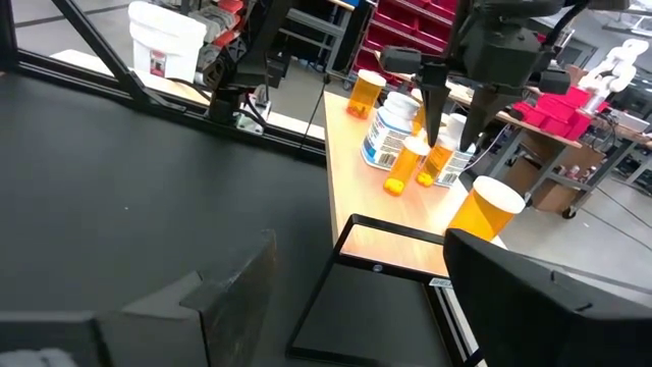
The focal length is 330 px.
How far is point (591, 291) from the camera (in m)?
0.064
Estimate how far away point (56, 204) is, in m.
0.373
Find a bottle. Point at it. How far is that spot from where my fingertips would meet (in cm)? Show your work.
Where the fingertips would meet: at (359, 240), depth ≈ 10.9 cm
Bottle: at (415, 149), depth ≈ 33.0 cm
Ahead = object depth − fingertip depth = 33.0 − 10.9 = 22.1 cm
Right of the fingertips ≈ 7.7 cm
Down from the fingertips ≈ -5.4 cm
Distance = √(ahead² + right² + down²) = √(22.1² + 7.7² + (-5.4)²) = 24.0 cm
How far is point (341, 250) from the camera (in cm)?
25.3
